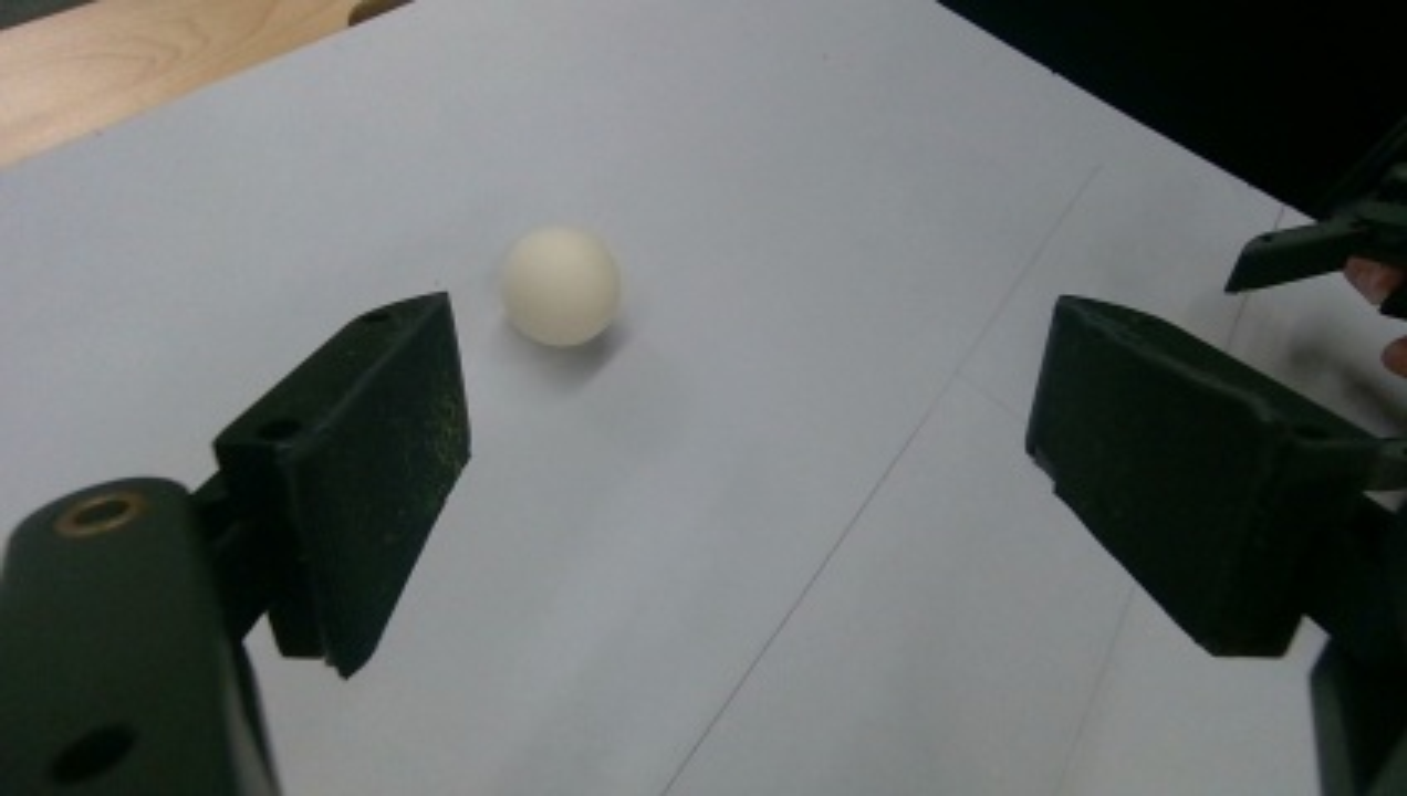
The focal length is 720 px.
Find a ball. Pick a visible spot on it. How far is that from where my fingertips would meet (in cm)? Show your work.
Where the fingertips would meet: at (734, 366), depth ~ 10.8 cm
Ball: at (559, 290), depth ~ 22.8 cm
Ahead = object depth - fingertip depth = 22.8 - 10.8 = 12.0 cm
Right of the fingertips ~ -5.0 cm
Down from the fingertips ~ -2.9 cm
Total distance = sqrt(ahead**2 + right**2 + down**2) = sqrt(12.0**2 + (-5.0)**2 + (-2.9)**2) = 13.3 cm
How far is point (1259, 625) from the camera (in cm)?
7.3
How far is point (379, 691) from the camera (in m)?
0.187
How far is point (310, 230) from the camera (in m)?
0.259
